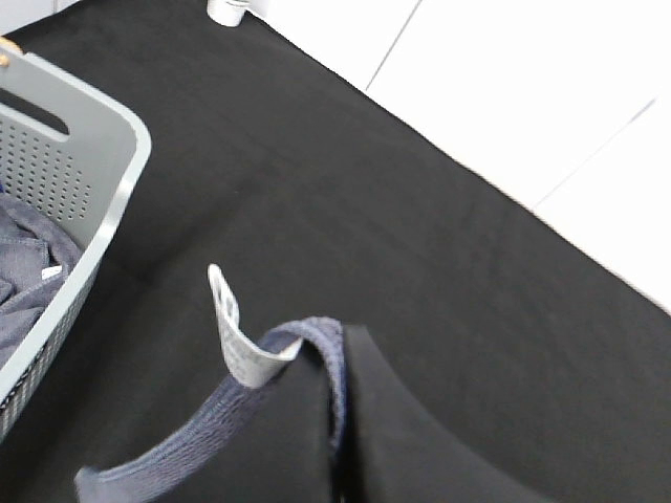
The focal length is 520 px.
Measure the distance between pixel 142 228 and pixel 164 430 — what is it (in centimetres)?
22.3

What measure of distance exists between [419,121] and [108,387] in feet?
2.462

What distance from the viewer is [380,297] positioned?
2.253ft

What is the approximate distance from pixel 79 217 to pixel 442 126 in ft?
2.319

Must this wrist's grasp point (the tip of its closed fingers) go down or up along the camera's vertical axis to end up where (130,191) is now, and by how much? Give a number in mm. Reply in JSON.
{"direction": "up", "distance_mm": 58}

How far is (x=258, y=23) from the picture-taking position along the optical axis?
3.223 feet

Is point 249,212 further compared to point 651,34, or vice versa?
point 651,34

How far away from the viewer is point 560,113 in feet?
3.000

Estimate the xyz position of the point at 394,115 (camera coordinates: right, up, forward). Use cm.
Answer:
(11.9, 21.9, 100.7)

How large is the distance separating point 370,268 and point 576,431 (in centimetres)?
35.3

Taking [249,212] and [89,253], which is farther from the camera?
[249,212]

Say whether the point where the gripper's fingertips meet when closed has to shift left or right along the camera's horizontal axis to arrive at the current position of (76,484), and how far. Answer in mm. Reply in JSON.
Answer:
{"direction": "left", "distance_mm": 200}

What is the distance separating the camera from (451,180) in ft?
3.123

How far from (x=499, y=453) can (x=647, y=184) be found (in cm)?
58.4

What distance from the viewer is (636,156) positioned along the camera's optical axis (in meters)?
0.908

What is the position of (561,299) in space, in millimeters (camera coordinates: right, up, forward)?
(385, -120, 880)

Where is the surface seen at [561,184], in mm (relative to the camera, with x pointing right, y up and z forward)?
(430, 82, 982)

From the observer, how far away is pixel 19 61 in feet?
1.320

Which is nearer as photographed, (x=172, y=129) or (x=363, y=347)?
(x=363, y=347)

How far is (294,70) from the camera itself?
938mm

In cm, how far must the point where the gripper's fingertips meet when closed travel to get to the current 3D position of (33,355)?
25.8

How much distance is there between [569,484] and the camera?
2.113ft

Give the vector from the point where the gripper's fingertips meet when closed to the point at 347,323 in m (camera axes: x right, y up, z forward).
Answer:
(0.017, -0.085, 0.513)

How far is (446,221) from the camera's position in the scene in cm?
86.3

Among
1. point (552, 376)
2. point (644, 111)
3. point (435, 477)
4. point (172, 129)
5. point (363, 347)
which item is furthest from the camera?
point (644, 111)

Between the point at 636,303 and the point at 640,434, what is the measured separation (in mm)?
304

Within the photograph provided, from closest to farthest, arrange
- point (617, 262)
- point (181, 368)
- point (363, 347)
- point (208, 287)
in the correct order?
point (363, 347)
point (181, 368)
point (208, 287)
point (617, 262)
